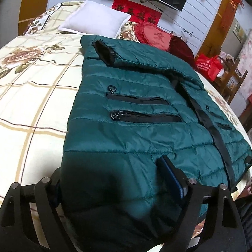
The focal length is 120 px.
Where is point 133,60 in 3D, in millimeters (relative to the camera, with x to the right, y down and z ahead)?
(17, -136, 221)

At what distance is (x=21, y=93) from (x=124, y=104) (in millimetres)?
183

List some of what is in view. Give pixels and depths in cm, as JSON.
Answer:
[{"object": "green jacket", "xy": [139, 120], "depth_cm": 14.8}]

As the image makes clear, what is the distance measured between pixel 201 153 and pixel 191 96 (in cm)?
18.7

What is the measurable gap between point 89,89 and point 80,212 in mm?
149

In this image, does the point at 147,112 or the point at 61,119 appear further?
the point at 147,112

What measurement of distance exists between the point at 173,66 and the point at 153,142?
255mm

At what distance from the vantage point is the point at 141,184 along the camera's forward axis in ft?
0.31

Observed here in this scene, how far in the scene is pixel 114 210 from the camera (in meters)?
0.08

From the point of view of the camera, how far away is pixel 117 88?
0.18 meters

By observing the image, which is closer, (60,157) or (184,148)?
(60,157)

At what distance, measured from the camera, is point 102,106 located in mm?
144

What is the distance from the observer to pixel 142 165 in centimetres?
10.8

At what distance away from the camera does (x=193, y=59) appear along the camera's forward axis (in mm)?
1129

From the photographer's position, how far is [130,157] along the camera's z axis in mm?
109

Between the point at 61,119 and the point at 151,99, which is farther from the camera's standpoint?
the point at 151,99

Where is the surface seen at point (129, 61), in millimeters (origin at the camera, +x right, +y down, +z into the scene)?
(8, -130, 217)

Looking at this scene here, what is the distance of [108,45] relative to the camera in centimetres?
22.1
